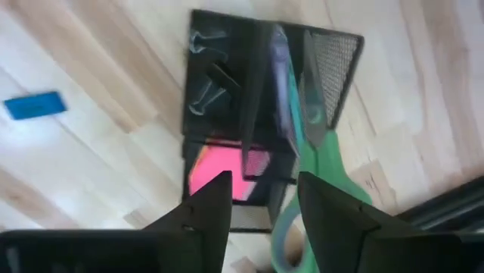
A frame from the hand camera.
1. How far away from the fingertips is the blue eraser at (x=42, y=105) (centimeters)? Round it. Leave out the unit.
24
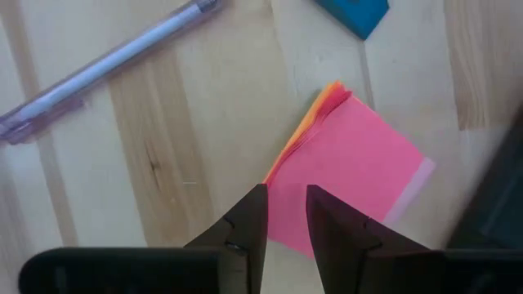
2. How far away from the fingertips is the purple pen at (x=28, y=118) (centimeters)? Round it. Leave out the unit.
14
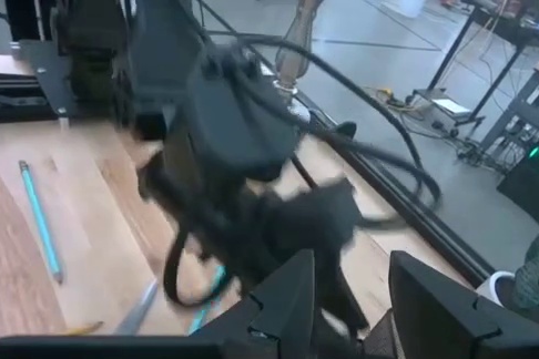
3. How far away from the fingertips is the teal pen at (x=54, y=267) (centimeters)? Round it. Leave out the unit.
37
